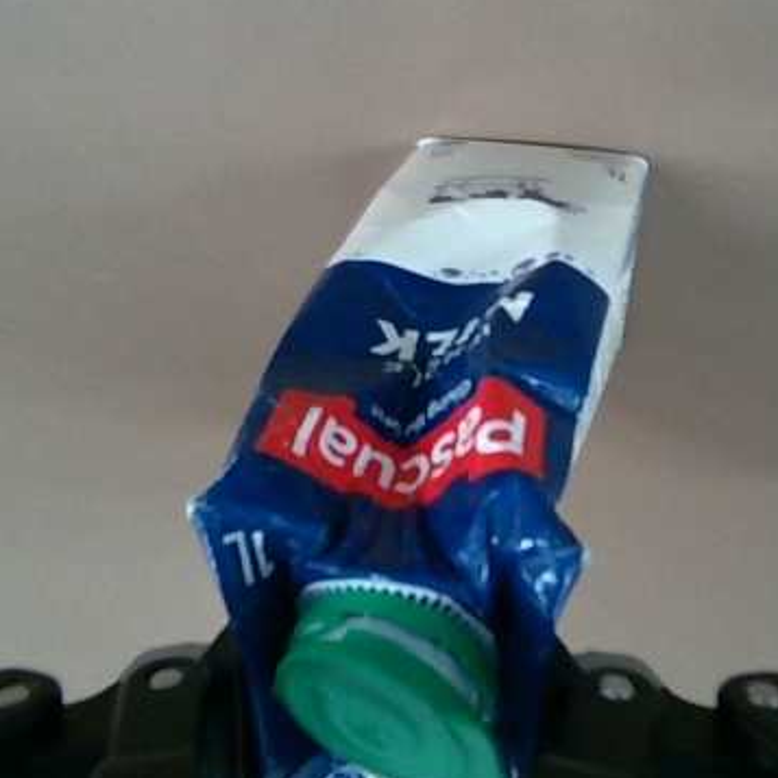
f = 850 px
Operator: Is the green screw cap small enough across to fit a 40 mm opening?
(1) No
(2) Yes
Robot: 2
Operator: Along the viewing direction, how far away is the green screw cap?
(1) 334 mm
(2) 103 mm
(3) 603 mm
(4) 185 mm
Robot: 2
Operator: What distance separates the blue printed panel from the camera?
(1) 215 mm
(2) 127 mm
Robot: 2
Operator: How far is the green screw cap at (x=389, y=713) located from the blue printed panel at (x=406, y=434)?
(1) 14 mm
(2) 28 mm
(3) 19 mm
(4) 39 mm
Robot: 4
